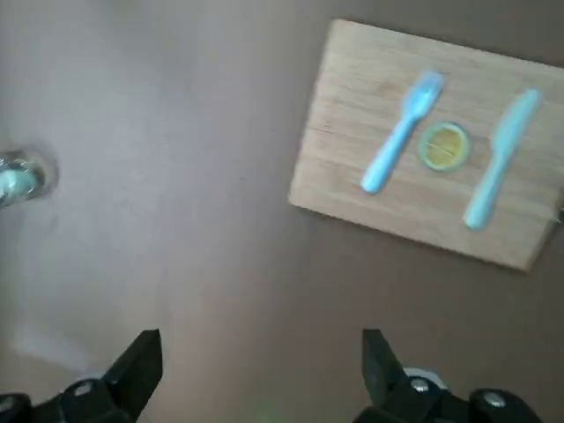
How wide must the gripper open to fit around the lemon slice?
57 mm
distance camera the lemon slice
409 mm
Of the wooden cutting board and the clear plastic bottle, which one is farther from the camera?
the clear plastic bottle
